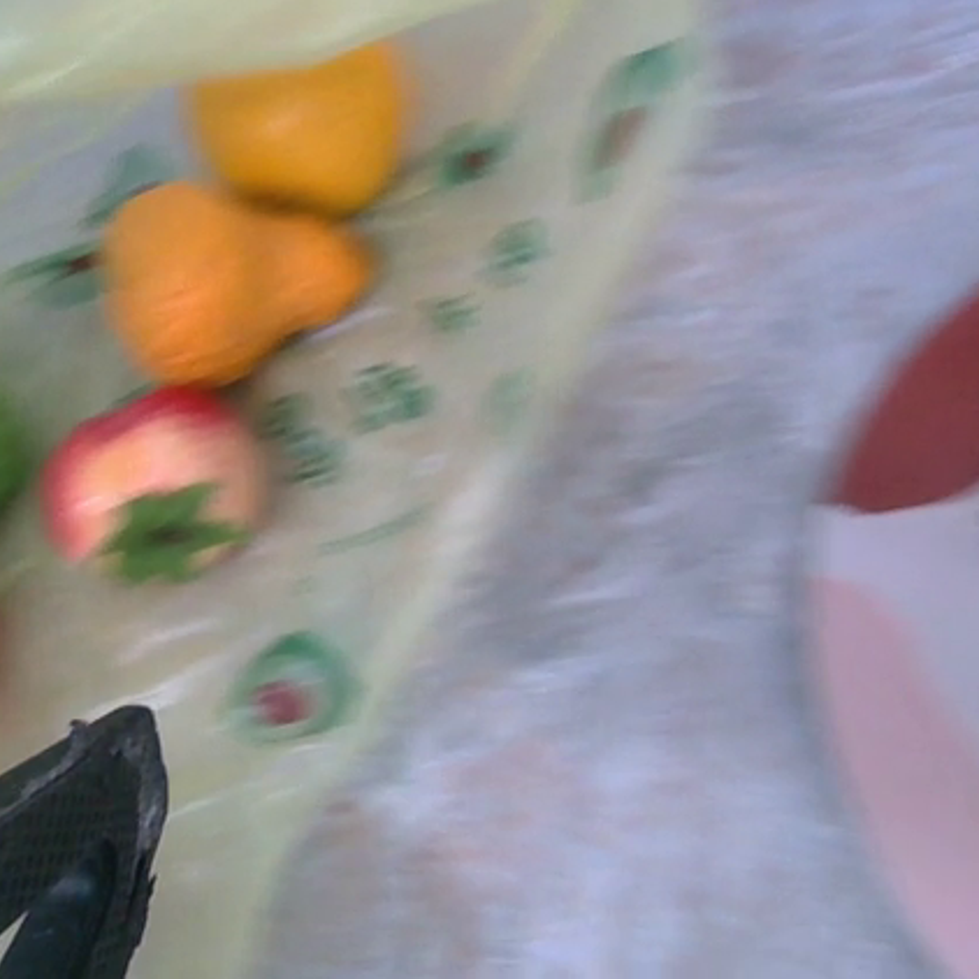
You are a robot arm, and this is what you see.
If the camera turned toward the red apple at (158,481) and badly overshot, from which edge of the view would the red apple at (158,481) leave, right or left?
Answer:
right
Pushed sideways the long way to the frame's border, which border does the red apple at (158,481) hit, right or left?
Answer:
right
